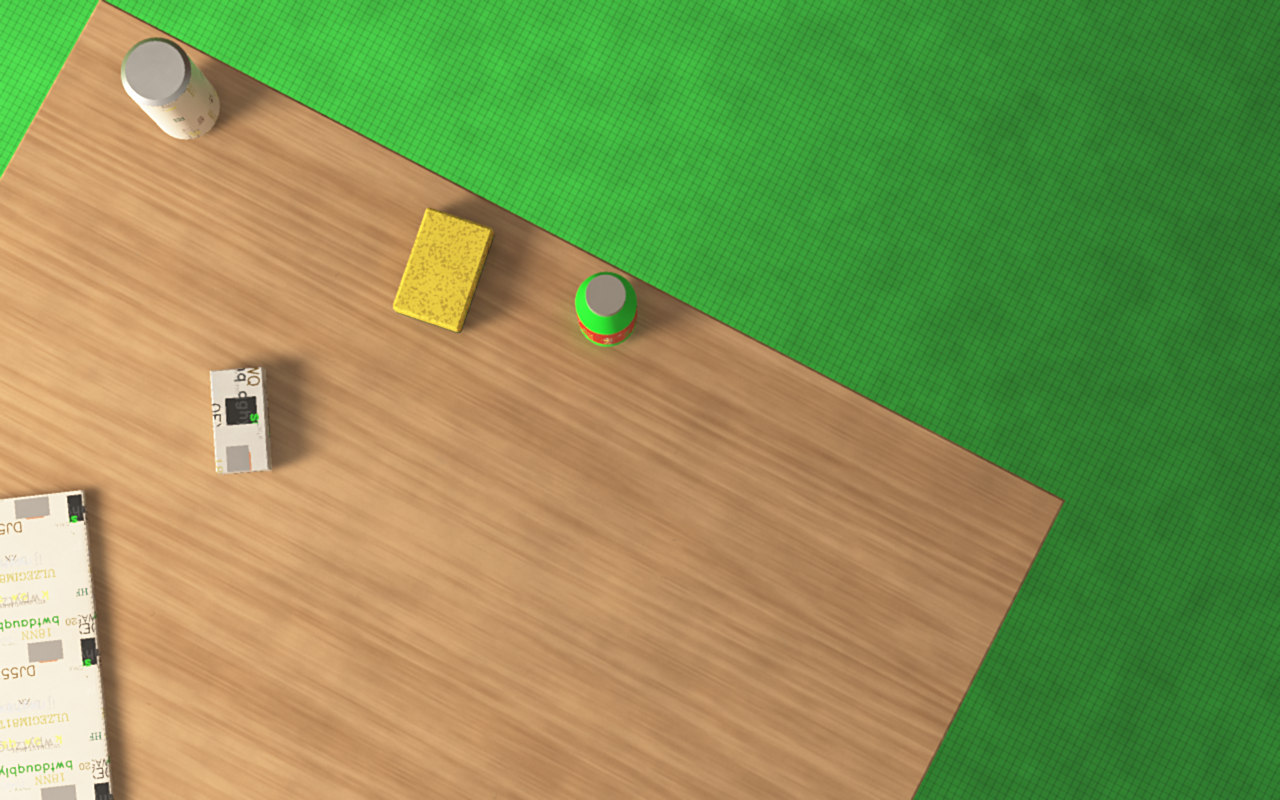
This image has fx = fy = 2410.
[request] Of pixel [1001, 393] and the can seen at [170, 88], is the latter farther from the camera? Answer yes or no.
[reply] no
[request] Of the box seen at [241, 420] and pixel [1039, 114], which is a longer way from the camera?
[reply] Pixel [1039, 114] lies farther out.
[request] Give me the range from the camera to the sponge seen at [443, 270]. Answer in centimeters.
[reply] Approximately 191 cm.
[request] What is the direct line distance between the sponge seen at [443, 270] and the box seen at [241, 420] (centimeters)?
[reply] Somewhere around 20 cm.
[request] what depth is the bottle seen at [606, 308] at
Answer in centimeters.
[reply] Looks like 179 cm.
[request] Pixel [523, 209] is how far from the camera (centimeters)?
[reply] That's 268 cm.
